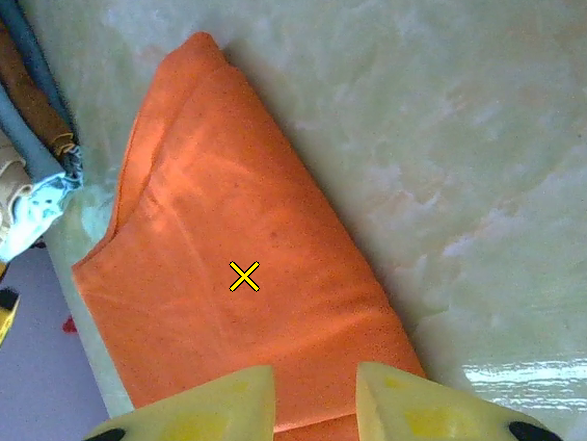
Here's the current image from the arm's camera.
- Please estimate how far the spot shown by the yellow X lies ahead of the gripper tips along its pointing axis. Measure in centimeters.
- ~14.9 cm
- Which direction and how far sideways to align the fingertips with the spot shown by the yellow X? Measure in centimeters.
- left by 4.2 cm
